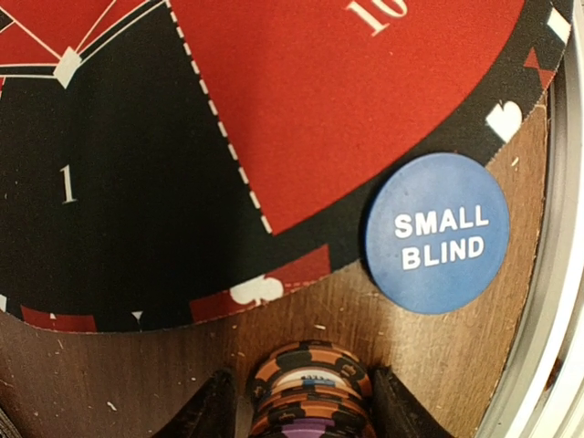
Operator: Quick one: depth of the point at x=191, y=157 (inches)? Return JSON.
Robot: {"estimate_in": 3.3}
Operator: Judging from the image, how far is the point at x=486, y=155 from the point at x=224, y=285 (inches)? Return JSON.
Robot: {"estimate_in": 3.5}
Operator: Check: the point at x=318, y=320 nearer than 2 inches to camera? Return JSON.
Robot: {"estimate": false}
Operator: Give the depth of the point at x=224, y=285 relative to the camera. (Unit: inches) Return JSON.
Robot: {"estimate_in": 3.5}
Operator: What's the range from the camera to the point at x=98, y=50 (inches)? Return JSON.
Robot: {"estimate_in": 3.1}
